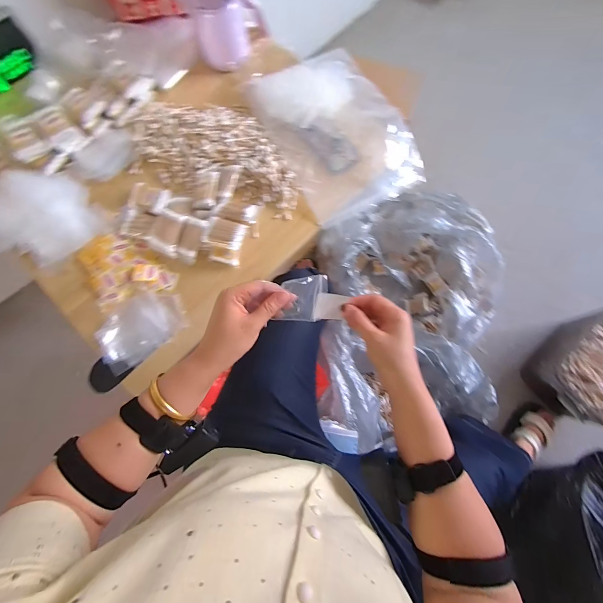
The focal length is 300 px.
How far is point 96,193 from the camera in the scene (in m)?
0.622

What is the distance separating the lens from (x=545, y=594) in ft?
2.353

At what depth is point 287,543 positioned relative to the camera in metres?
0.221

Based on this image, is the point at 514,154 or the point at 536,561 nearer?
the point at 536,561

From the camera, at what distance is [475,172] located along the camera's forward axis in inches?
57.81

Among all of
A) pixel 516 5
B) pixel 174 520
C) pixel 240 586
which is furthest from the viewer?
pixel 516 5

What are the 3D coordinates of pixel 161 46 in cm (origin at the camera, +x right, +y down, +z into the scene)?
(-32.0, -57.9, 68.1)

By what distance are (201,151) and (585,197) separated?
1319 millimetres

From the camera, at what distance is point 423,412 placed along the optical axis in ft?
1.085

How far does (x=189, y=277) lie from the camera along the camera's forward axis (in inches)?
23.22

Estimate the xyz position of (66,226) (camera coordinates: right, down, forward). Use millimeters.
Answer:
(-461, -147, 586)

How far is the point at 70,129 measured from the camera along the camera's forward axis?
610 mm

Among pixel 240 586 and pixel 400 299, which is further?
pixel 400 299

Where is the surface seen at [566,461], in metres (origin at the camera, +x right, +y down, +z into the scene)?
(0.809, 0.489, 0.914)

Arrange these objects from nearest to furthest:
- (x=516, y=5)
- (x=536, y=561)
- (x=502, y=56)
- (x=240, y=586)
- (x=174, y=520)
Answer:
(x=240, y=586), (x=174, y=520), (x=536, y=561), (x=502, y=56), (x=516, y=5)

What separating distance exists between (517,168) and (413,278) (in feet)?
2.436

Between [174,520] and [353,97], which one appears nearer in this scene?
[174,520]

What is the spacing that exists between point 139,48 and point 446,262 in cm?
103.0

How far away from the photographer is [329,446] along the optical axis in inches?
19.99

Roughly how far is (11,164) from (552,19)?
218.7cm

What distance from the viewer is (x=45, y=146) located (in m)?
0.591

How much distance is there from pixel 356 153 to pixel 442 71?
1250mm

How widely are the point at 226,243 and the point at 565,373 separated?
107.7cm
